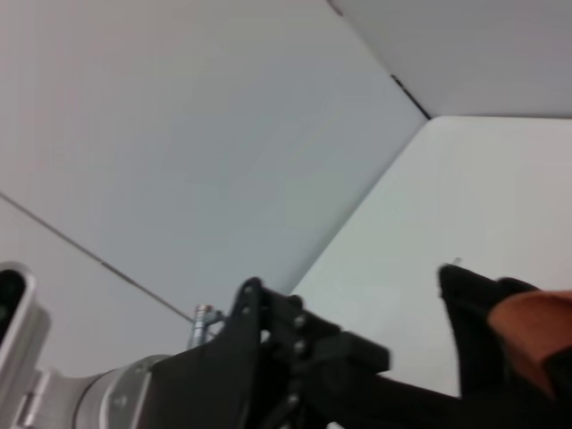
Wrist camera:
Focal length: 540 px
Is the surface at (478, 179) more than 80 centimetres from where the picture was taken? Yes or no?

No

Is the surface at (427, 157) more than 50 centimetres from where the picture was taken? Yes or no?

Yes

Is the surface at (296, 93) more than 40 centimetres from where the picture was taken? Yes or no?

Yes

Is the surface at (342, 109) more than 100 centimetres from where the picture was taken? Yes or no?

No

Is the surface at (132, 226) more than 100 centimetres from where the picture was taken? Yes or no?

No

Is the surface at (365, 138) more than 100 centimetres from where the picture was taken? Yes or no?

No

